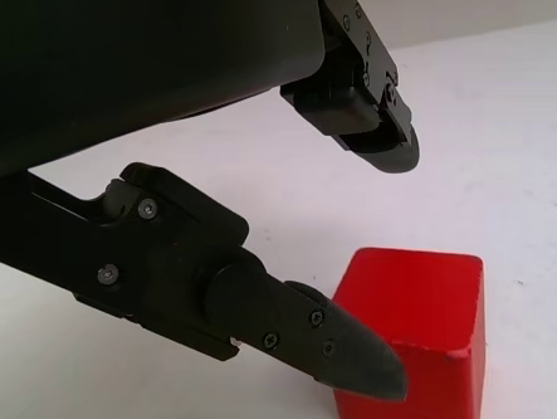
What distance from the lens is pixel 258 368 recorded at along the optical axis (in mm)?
218

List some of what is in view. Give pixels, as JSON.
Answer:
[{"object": "red block", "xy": [414, 347]}]

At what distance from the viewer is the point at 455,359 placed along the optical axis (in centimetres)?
13.8

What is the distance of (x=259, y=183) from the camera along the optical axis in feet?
1.151

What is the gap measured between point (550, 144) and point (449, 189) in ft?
0.244

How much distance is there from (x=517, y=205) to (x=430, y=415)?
14.7 centimetres

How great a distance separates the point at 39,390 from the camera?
23.8cm

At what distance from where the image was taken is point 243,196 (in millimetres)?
343

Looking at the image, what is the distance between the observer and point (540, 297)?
211mm

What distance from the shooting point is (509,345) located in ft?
0.643

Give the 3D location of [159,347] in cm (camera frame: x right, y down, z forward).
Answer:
(-5.8, 6.7, 24.3)

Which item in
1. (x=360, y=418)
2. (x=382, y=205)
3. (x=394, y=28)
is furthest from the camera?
(x=394, y=28)

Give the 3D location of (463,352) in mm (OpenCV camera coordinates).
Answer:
(51, 39, 137)

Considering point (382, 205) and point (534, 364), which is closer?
point (534, 364)

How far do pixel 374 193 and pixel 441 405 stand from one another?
0.551ft

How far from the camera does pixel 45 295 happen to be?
0.304m

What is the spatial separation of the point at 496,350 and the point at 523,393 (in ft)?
0.065
